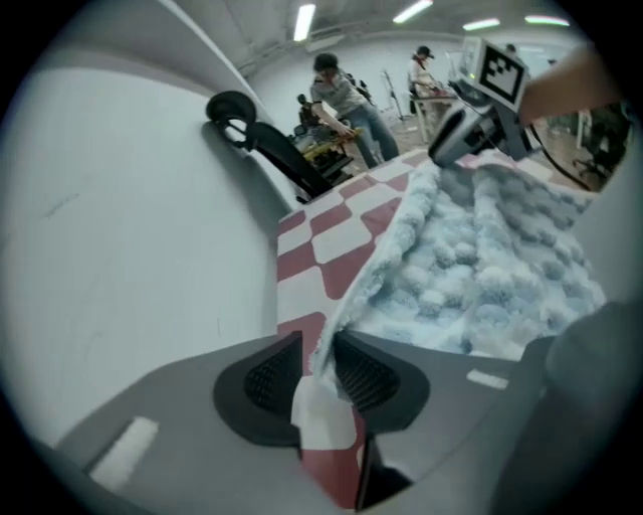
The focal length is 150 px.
Query: Out of point (344, 164) and point (363, 380), which one is the farther away?
Result: point (344, 164)
Query: How far apart, point to point, are point (264, 255) and point (204, 141)? Give it in cm. Just the number.
Result: 37.5
Query: 21 centimeters: is point (441, 240) farther than that from the camera? True or false?
Result: False
Query: If I drew a straight line from point (394, 295) to point (401, 230), how long would it be? Give it in cm. Just the number.
Result: 6.4
Query: Tell me the distance from the viewpoint to point (204, 141). Give it in cm. Just the number.
Result: 29.9
